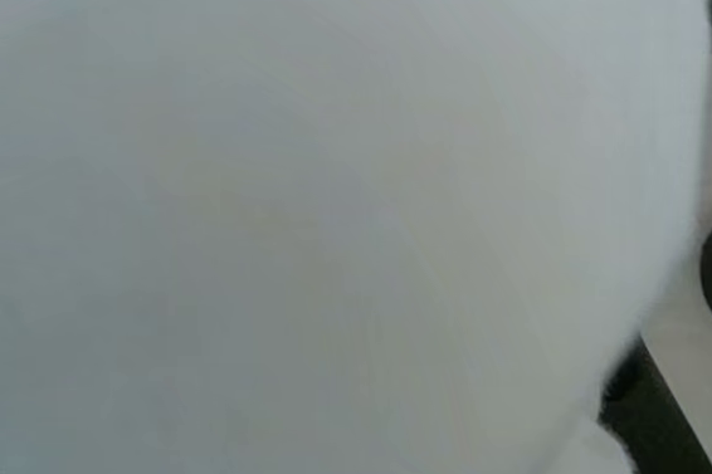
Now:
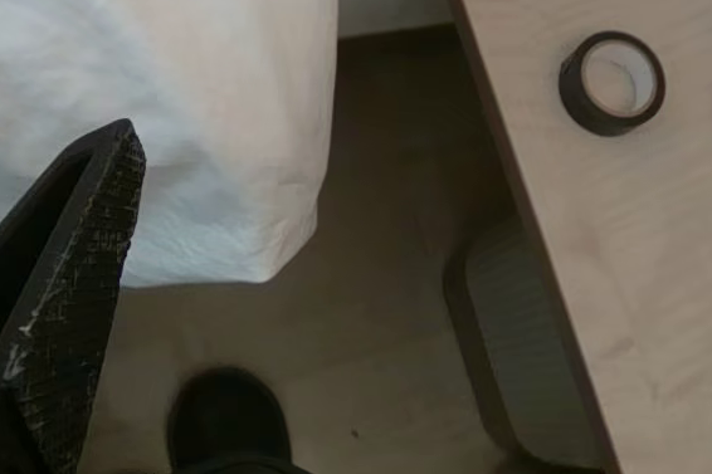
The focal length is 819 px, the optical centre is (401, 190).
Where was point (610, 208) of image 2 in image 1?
out of view
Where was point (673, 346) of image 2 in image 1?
out of view
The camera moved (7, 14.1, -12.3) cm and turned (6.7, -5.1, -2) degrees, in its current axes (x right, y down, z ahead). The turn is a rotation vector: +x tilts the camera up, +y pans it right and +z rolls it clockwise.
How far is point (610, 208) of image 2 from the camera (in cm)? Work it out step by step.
Same point in image 1: out of view, so can't triangulate
Depth by eye ≈ 44.7 cm
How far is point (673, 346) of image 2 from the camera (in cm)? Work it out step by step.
Same point in image 1: out of view, so can't triangulate
Depth by eye ≈ 43.6 cm
